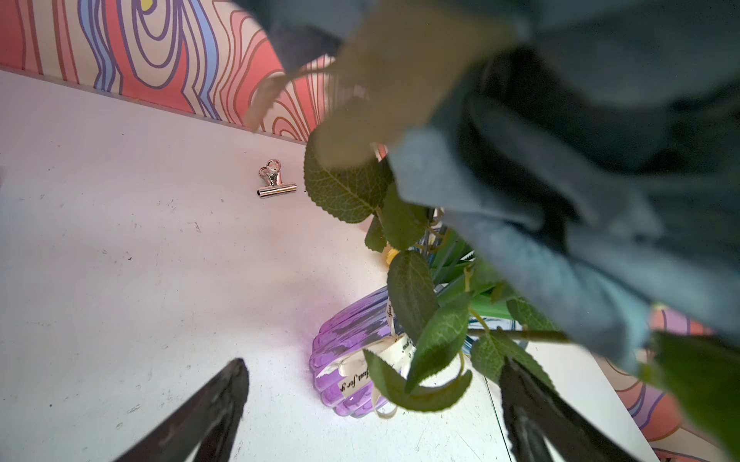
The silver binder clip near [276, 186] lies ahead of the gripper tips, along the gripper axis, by 0.349 meters.
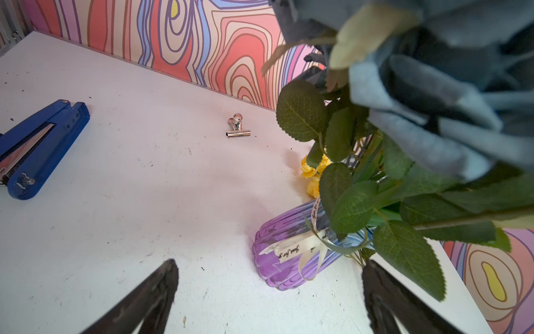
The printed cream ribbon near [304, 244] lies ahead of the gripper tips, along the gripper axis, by 0.075 meters.
